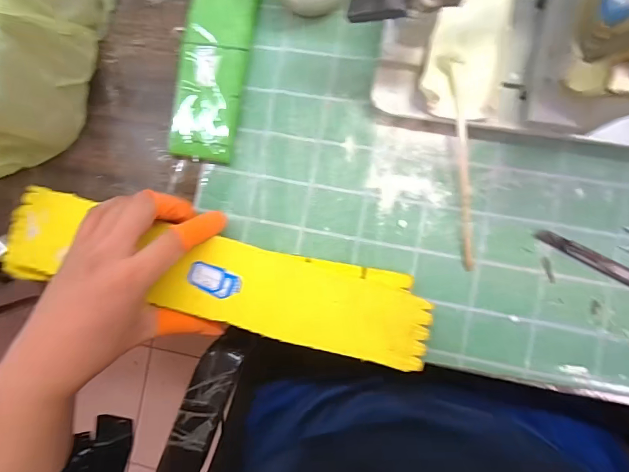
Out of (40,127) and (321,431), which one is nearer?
(40,127)

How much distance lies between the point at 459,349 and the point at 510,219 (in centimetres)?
11.1

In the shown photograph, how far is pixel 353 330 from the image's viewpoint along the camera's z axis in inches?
11.78

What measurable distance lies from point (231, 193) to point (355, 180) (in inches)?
4.18

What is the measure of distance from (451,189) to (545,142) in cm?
7.9

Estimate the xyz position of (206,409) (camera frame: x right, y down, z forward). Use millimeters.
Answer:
(-105, 166, 364)

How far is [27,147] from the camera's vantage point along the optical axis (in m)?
0.31

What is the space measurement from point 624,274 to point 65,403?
1.367 feet

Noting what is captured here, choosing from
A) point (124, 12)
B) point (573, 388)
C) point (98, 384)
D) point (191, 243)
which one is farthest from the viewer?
point (98, 384)

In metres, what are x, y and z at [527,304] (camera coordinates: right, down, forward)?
(0.163, 0.054, 0.328)

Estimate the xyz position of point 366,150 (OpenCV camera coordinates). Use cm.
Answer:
(4.1, -7.1, 33.6)

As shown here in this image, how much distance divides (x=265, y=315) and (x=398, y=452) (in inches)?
6.95

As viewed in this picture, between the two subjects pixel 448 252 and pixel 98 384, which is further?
pixel 98 384

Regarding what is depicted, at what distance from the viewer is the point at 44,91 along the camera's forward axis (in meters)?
0.29

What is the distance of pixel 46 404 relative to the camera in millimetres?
240

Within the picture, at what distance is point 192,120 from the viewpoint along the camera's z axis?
1.075 feet

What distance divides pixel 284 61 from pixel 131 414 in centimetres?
103.6

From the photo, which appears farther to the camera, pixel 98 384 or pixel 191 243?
pixel 98 384

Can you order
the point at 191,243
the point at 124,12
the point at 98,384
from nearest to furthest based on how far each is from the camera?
the point at 191,243 < the point at 124,12 < the point at 98,384

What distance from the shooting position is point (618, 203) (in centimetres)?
33.0

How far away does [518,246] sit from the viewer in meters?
0.33

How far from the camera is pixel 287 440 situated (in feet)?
1.24

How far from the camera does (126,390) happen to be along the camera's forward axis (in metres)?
1.00
